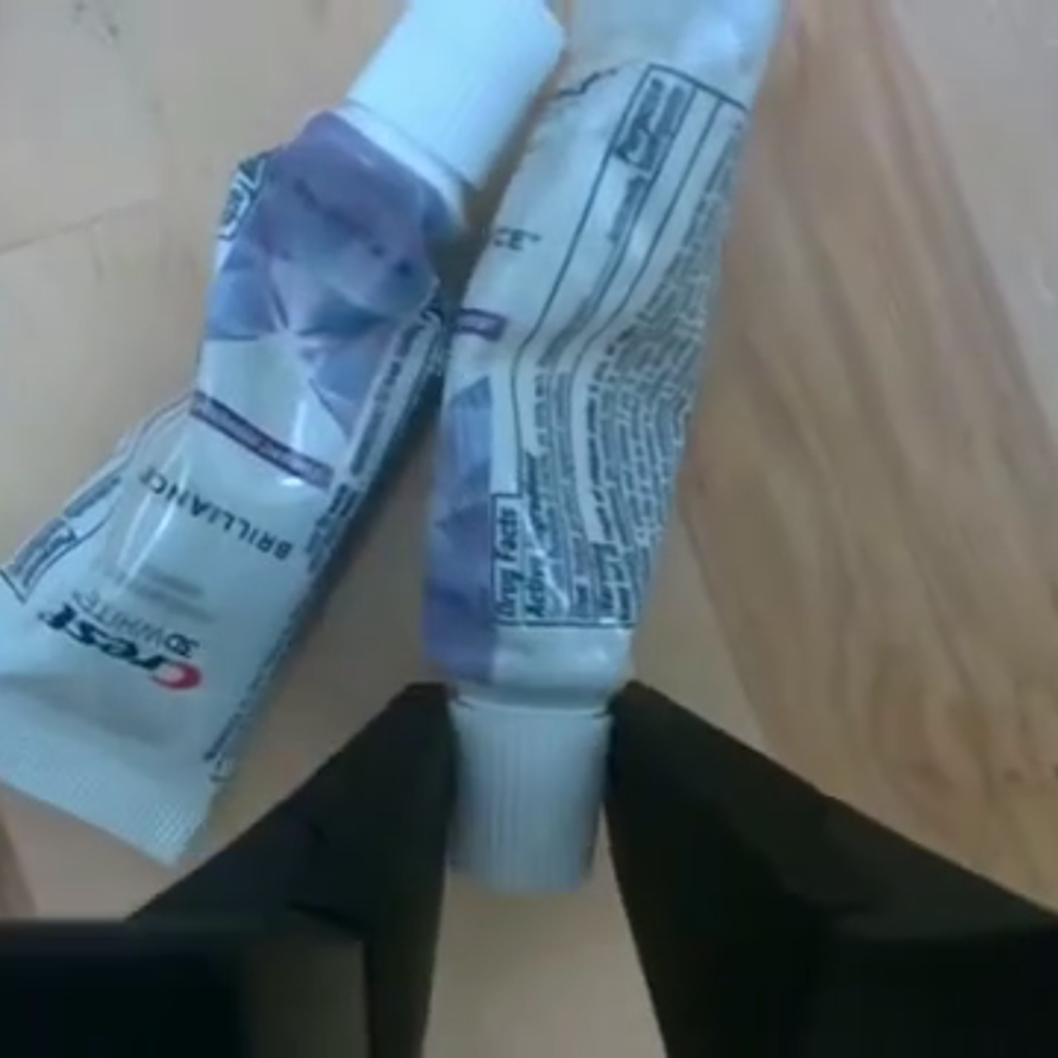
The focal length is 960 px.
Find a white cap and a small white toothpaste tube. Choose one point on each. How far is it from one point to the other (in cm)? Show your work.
White cap: pixel (459, 69), depth ≈ 9.3 cm
Small white toothpaste tube: pixel (571, 377), depth ≈ 9.3 cm
Difference across the image ≈ 3.2 cm
Depth difference = 9.3 - 9.3 = 0.0 cm
Distance = √(difference across the image² + depth difference²) = √(3.2² + 0.0²) = 3.2 cm
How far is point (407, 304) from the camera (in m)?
0.095
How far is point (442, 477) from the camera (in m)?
0.093
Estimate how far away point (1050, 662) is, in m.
0.115
